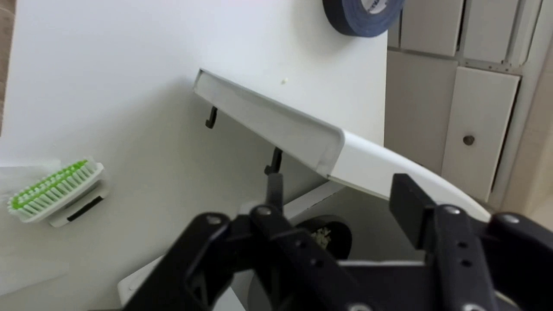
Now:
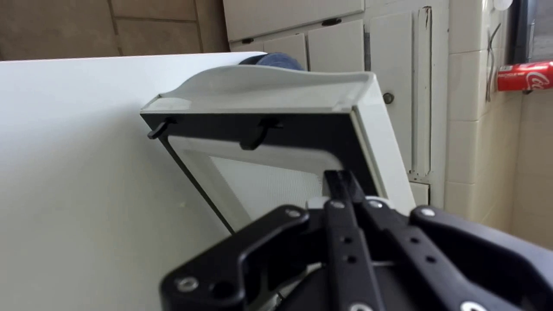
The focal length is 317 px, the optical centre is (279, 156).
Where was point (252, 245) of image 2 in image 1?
on the gripper
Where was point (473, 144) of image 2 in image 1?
out of view
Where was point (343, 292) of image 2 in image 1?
on the gripper
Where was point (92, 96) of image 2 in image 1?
out of view
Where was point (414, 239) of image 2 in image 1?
on the gripper
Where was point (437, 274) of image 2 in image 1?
on the gripper
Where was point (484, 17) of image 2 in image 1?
out of view
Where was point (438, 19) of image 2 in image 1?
out of view
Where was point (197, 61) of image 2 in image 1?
out of view
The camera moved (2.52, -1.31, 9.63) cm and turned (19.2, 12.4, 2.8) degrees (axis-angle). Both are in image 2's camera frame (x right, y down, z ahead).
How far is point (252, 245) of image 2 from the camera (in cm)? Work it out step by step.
Match in image 1: it moves with the camera, so can't triangulate
Depth by eye ≈ 10.1 cm
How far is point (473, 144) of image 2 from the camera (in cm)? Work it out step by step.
Match in image 1: out of view, so can't triangulate
Depth by eye ≈ 72.6 cm
